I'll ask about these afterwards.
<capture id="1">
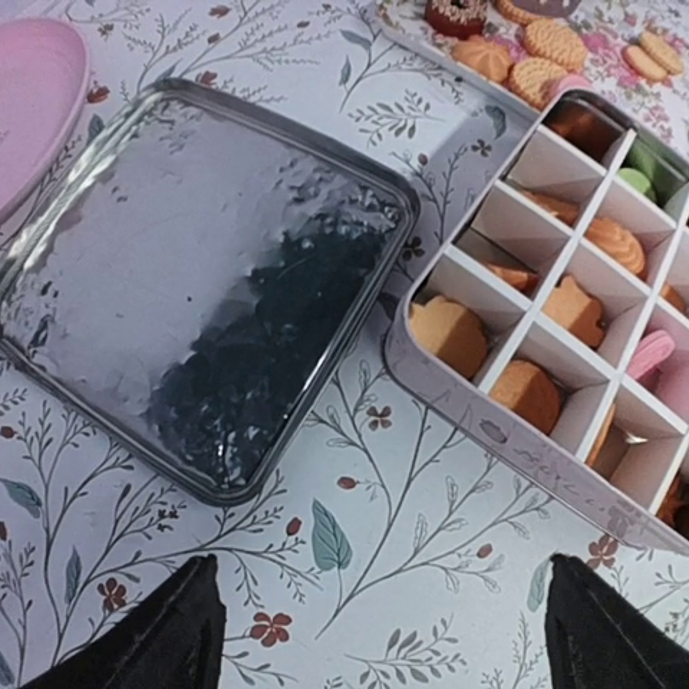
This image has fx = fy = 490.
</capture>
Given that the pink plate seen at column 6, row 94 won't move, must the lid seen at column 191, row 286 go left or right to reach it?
left

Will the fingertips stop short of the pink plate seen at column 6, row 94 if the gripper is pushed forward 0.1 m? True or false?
True

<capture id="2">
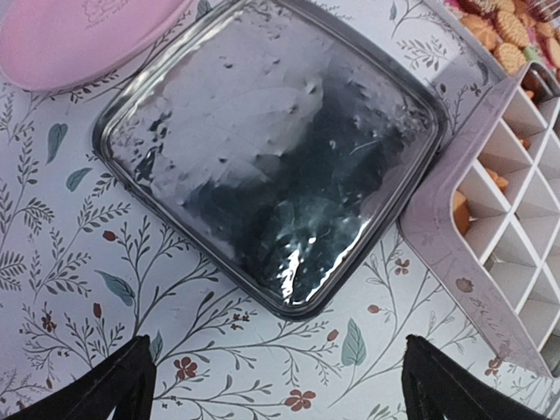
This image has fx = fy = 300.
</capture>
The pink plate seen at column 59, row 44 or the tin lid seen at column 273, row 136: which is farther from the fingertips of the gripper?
pink plate

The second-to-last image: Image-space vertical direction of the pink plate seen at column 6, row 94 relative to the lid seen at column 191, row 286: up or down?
up

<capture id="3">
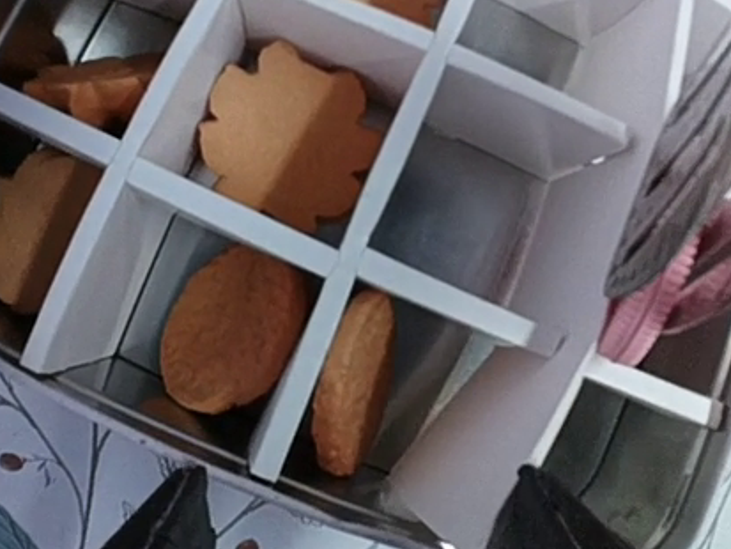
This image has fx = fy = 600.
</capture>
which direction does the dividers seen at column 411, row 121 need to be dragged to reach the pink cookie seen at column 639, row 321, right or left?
right

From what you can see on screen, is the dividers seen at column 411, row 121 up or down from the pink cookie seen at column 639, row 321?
up

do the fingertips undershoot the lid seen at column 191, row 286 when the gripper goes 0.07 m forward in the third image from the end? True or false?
True

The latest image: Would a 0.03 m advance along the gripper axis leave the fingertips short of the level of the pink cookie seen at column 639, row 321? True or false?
False

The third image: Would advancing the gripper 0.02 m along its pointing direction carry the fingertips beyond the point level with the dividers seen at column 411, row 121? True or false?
False

